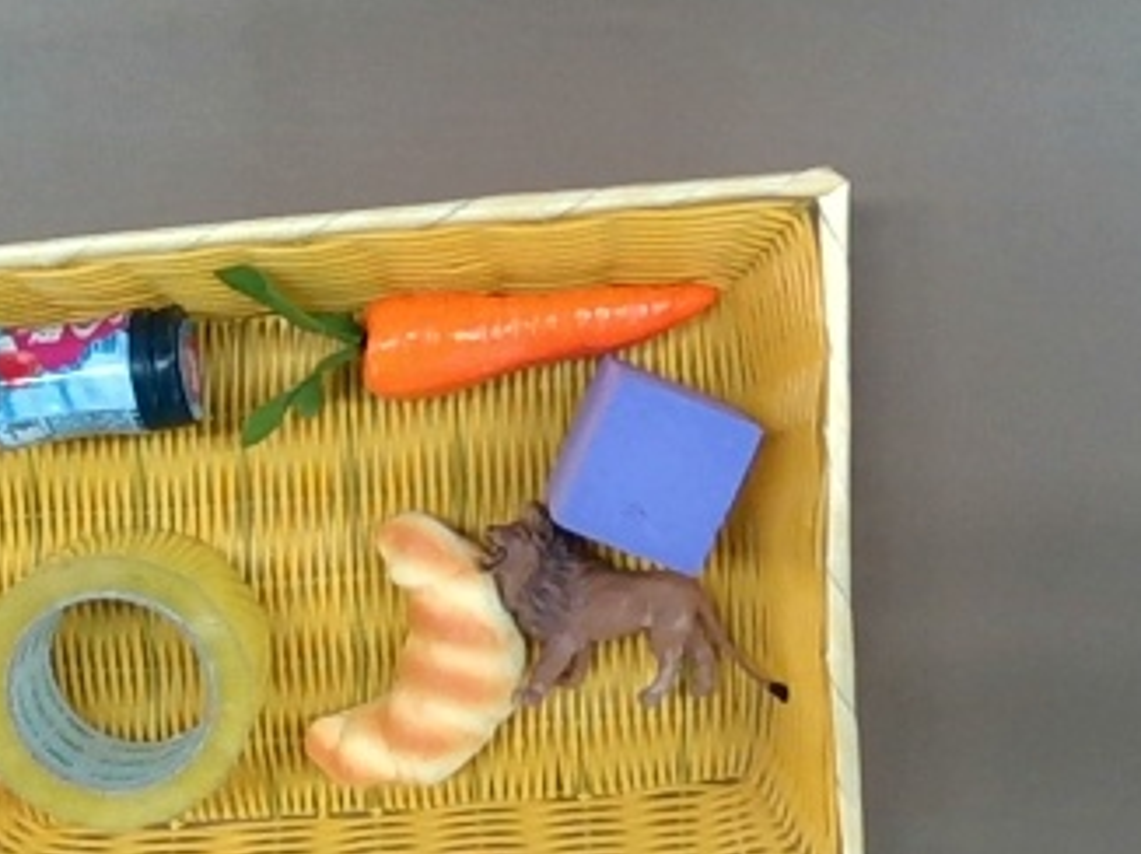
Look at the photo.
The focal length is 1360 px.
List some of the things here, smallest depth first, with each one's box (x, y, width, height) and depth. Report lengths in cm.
purple block: [546, 357, 217, 221], 50.4 cm
orange toy carrot: [220, 266, 498, 178], 52.4 cm
brown lion figurine: [480, 504, 308, 200], 54.0 cm
toy croissant: [304, 514, 221, 274], 54.4 cm

